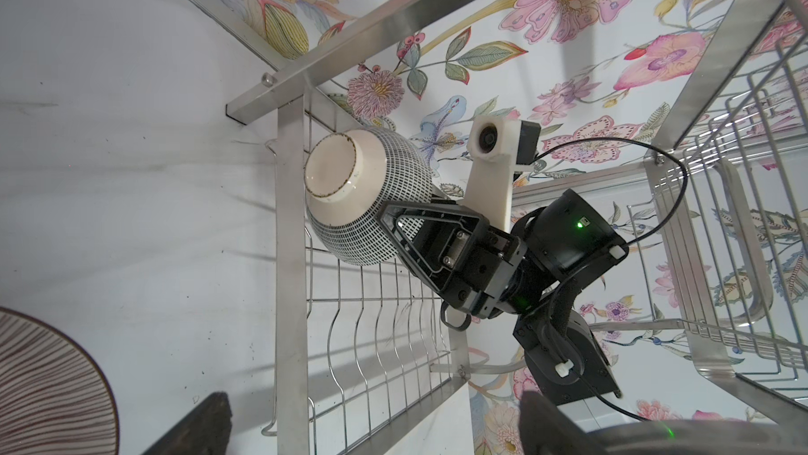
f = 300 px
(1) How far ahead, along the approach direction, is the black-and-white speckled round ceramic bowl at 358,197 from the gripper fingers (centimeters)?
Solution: ~14 centimeters
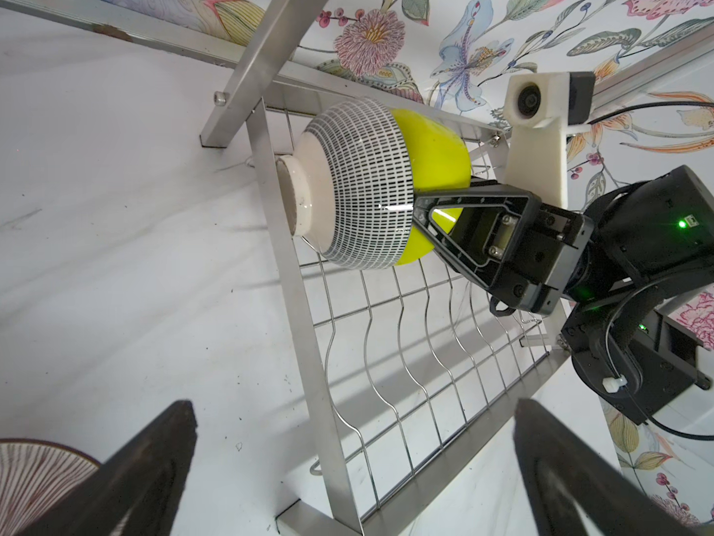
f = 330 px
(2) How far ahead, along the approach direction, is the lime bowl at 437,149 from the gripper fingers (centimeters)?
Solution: ~16 centimeters
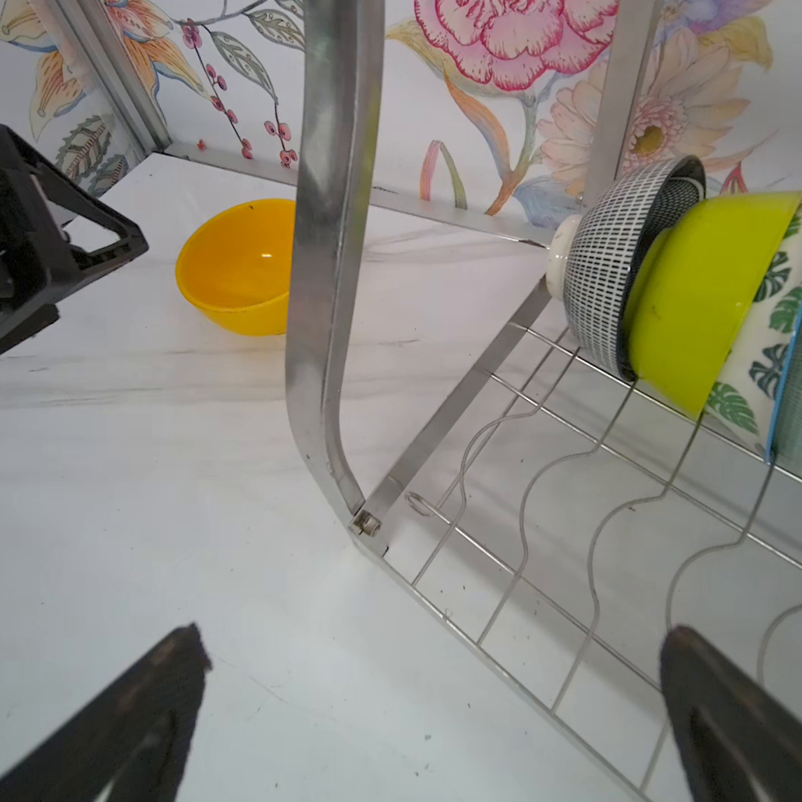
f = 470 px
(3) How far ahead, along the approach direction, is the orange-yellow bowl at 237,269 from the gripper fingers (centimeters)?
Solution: ~32 centimeters
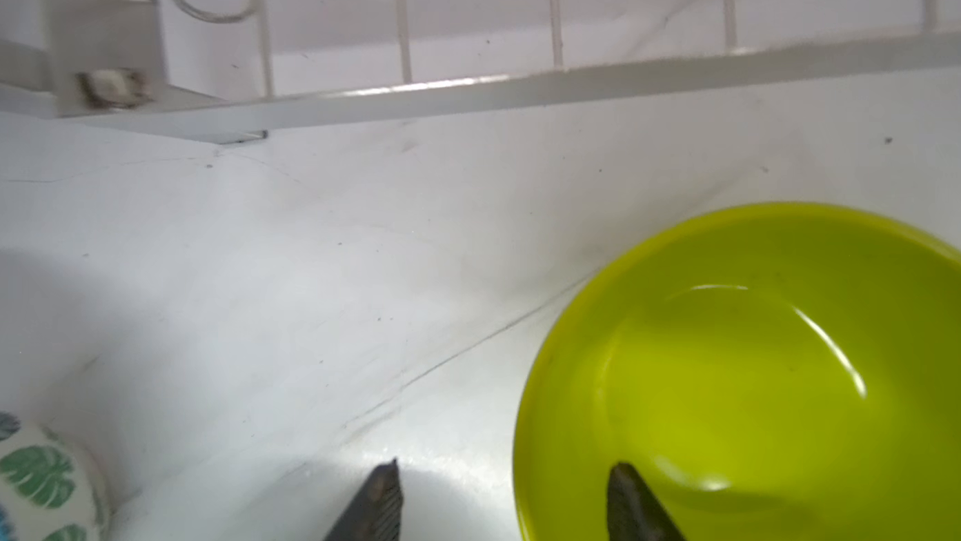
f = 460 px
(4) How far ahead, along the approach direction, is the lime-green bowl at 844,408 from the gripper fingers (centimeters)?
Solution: ~3 centimeters
